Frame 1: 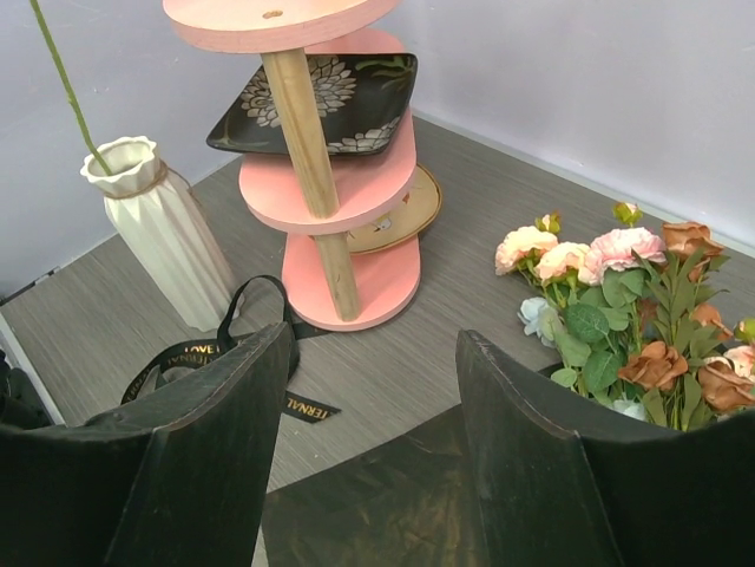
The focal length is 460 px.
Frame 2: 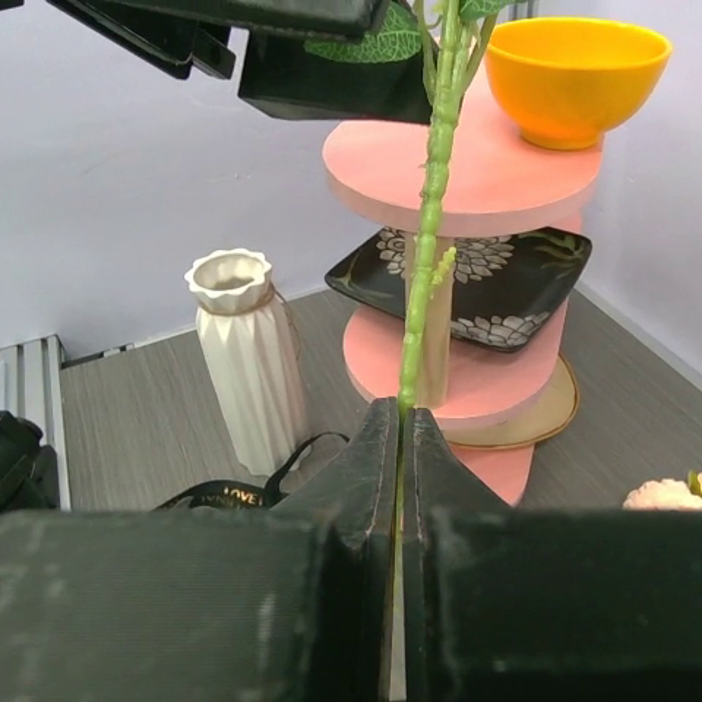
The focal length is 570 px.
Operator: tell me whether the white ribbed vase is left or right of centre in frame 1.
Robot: Left.
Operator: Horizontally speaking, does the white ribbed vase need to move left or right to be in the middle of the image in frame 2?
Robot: Right.
